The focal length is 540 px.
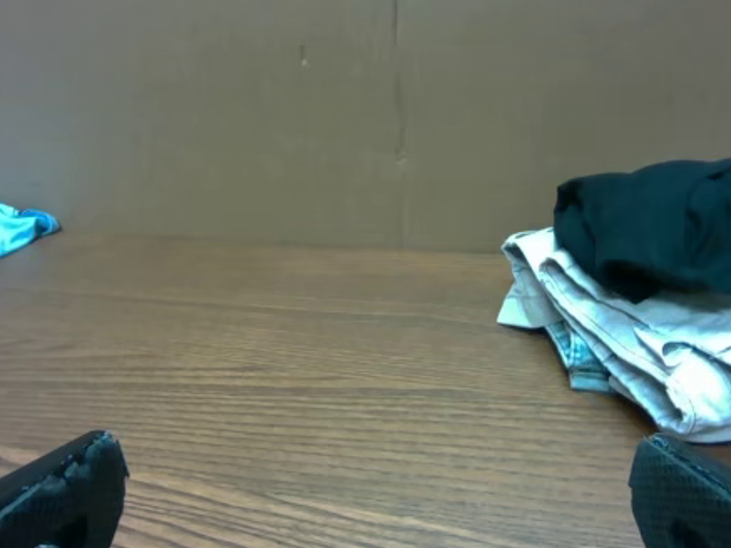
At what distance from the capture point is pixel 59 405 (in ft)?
1.38

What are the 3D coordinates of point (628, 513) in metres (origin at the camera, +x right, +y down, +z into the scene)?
(0.147, 0.134, 0.301)

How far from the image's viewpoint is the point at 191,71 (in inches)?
23.83

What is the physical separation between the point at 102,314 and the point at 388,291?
0.945ft

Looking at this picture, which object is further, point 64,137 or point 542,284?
point 64,137

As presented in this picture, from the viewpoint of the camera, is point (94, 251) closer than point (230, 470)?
No

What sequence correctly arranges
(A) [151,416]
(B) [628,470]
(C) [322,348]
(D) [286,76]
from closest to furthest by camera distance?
(B) [628,470]
(A) [151,416]
(C) [322,348]
(D) [286,76]

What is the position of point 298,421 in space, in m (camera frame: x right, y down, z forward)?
(-0.047, 0.105, 0.388)

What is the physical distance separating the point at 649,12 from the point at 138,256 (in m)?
0.61

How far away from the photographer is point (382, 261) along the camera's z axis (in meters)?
0.62

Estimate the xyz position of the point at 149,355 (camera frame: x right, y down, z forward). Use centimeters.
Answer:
(-18.7, 7.0, 47.6)

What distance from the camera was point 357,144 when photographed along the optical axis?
1.966 feet

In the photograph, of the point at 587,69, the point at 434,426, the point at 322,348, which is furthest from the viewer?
the point at 587,69

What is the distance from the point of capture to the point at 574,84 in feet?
1.69

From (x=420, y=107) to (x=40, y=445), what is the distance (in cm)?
44.6

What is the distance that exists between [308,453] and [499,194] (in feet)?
1.17

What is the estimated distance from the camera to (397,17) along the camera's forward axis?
524mm

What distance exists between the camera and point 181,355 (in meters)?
0.47

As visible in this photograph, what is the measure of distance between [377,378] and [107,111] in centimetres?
48.7

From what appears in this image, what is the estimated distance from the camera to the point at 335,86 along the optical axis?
573 millimetres

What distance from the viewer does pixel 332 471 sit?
343mm

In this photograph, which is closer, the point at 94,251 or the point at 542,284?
the point at 542,284

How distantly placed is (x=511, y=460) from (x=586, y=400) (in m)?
0.09
